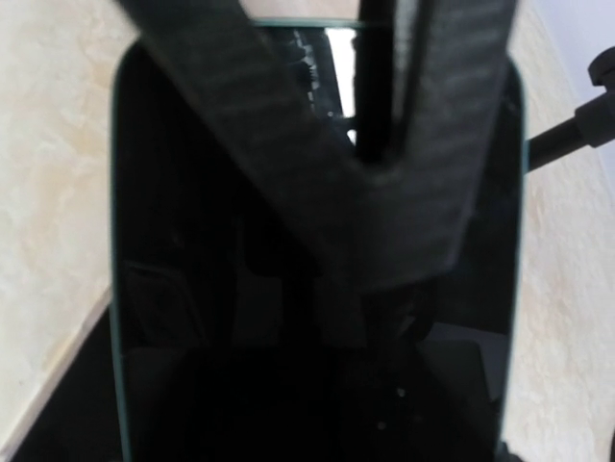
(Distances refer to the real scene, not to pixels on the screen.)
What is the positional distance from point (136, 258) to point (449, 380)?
0.06 m

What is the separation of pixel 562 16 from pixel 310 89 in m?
0.69

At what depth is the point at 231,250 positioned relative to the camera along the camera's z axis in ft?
0.26

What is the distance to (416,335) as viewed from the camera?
0.270ft

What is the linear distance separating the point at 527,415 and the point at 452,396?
0.918ft

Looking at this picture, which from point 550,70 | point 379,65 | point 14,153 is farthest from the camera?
point 550,70

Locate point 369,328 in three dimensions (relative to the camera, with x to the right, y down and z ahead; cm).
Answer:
(1.1, 1.6, 8.2)

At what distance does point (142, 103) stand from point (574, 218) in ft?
1.55

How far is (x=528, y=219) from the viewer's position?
0.39m

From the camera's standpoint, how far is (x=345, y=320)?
0.08 metres

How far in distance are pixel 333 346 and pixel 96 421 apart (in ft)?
0.40

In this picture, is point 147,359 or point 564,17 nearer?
point 147,359

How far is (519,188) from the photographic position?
79 millimetres

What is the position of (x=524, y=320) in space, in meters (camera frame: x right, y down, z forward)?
(0.164, 0.066, 0.342)

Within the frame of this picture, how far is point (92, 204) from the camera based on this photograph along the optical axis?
7.65 inches

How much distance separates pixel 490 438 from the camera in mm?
86

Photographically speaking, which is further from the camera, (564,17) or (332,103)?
(564,17)

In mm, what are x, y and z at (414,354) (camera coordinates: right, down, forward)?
(19, 21, 83)

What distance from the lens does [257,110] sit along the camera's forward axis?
1.91 inches

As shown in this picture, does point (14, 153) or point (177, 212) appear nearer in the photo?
point (177, 212)

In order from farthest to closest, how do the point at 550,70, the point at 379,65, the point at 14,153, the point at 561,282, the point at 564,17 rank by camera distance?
the point at 564,17 > the point at 550,70 > the point at 561,282 > the point at 14,153 > the point at 379,65

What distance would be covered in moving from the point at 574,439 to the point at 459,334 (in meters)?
0.35

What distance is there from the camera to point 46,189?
7.27 inches
